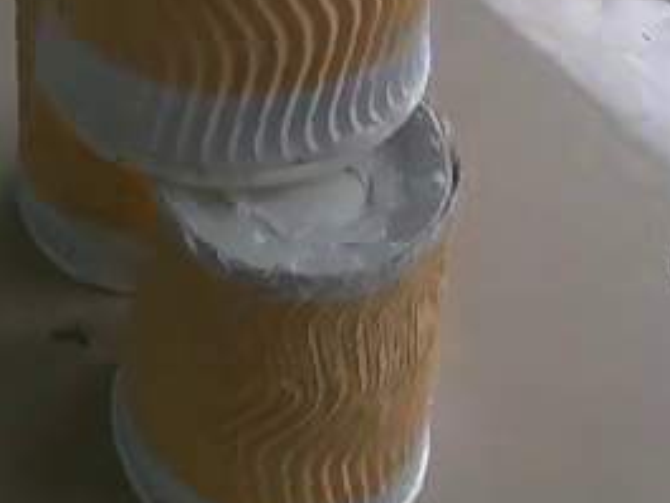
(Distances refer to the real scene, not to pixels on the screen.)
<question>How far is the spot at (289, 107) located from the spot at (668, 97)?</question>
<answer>Close to 19.1cm.</answer>
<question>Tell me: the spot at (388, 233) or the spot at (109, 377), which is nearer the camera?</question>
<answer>The spot at (388, 233), it seems.</answer>
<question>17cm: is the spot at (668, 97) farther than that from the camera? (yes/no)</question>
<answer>Yes.</answer>
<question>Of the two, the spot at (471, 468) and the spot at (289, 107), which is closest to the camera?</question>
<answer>The spot at (289, 107) is closer.</answer>
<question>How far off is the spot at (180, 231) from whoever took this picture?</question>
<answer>15.6cm, roughly.</answer>
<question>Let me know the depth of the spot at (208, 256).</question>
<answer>15.4cm or so.</answer>
